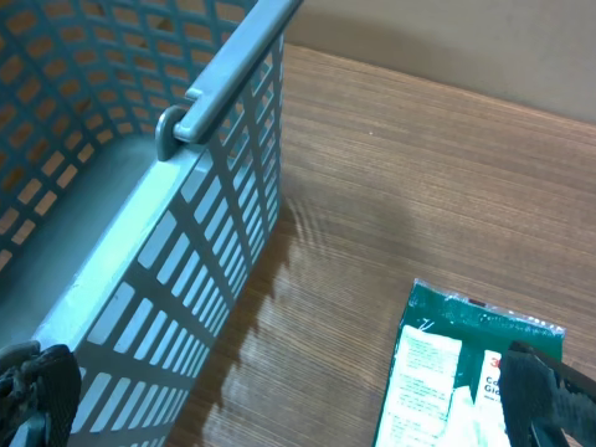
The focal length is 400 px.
1. Estimate the left/right move needed to align the gripper with the green packet @ (458,330). Give it in centimetres. A rough figure will do.
right by 15 cm
2. Estimate the left/right move needed to align the gripper with the basket @ (86,111). Give it in centimetres. A rough figure will do.
left by 22 cm
3. How much more forward travel do the fingers need to be level with the green packet @ (458,330)? Give it in centimetres. A rough figure will do.
around 21 cm
4. How far must I push the gripper forward so the fingertips line up with the basket @ (86,111)? Give it in centimetres. A rough figure will do.
around 37 cm
